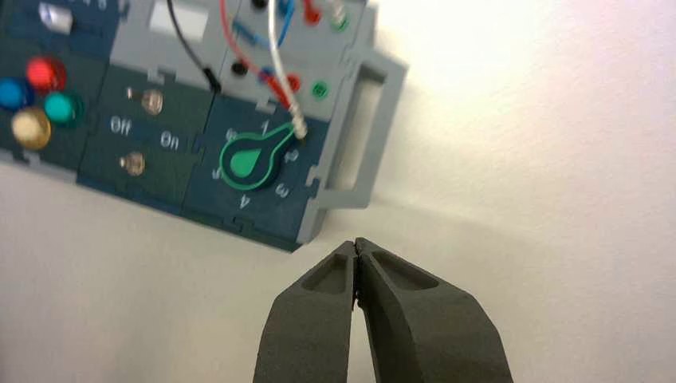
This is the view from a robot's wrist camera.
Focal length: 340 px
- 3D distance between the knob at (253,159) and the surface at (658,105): 38.4cm
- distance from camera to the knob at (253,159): 25.2cm
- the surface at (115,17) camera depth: 28.5cm
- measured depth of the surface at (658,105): 32.5cm
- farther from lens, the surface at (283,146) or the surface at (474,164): the surface at (474,164)
